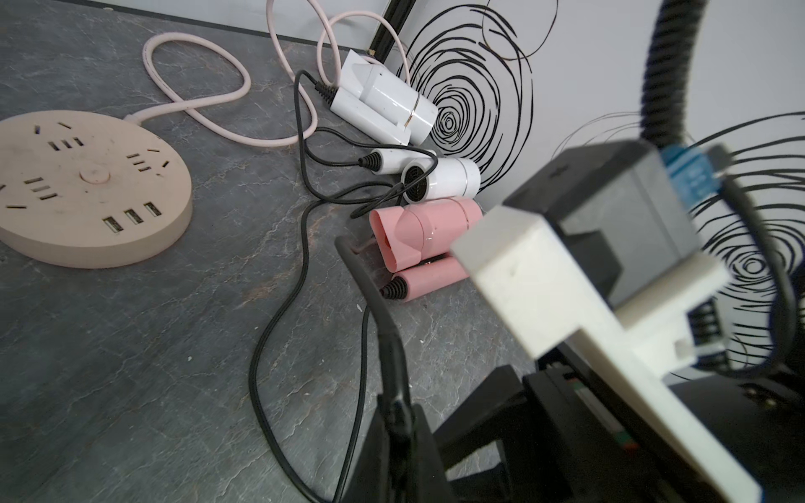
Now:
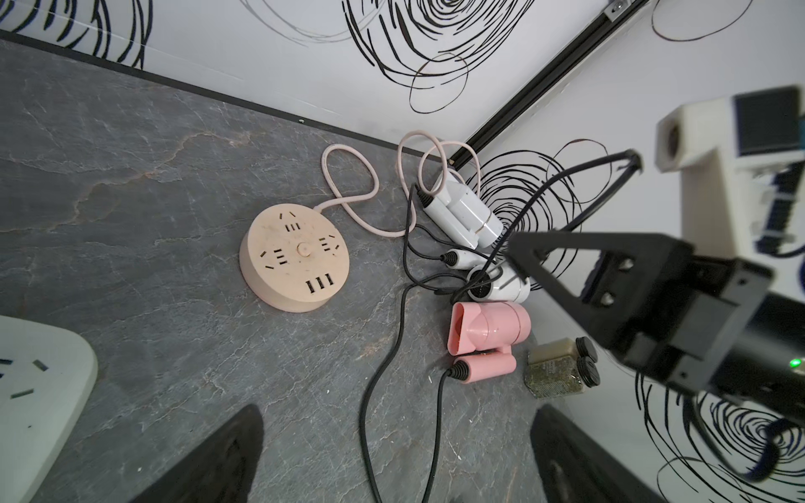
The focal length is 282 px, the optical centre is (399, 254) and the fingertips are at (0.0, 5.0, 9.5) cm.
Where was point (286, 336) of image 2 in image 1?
[100, 303]
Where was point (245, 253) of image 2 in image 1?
out of view
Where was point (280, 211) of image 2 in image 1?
[35, 122]
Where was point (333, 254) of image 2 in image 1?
[159, 174]
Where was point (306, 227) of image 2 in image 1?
[97, 141]
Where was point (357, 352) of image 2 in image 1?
[236, 299]
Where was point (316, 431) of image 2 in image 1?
[174, 413]
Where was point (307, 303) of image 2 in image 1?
[114, 248]
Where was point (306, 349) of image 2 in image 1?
[142, 312]
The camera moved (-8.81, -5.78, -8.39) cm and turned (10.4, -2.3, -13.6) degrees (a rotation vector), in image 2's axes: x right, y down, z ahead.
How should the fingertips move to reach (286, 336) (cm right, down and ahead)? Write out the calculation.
Match in image 1: (100, 303)
Lens distortion: small
Corrected for the turn = (100, 303) rotated by (-10.4, 2.3, 13.6) degrees = (107, 283)
Shift in x = 107 - 286 = -179 px
Pixels from centre = 107 - 399 = -292 px
Depth = (focal length * move right - pixels from centre * move ahead) / shift = (282 * (-8.81) - (-292) * (-8.39)) / (-179) = (-2484.42 - 2449.88) / (-179) = -4934.3 / (-179) = 27.6 cm
Right of the camera ~ -11.0 cm
Down from the camera ~ 7.5 cm
Offset = (right, down, depth) - fingertips = (-11.0, 7.5, 27.6) - (0.0, 5.0, 9.5) = (-11.0, 2.5, 18.1) cm
Between the fingers? no
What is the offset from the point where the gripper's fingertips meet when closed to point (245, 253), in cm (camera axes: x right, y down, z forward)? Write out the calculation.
Match in image 1: out of view, so can't triangulate
Depth ~ 26.3 cm
Right of the camera = (x - centre x) * depth / focal length = (245 - 399) * 26.3 / 282 = -14.4 cm
Down from the camera = (y - centre y) * depth / focal length = (253 - 254) * 26.3 / 282 = -0.1 cm
Offset = (right, down, depth) - fingertips = (-14.4, -0.1, 26.3) - (0.0, 5.0, 9.5) = (-14.4, -5.1, 16.8) cm
Between the fingers? no
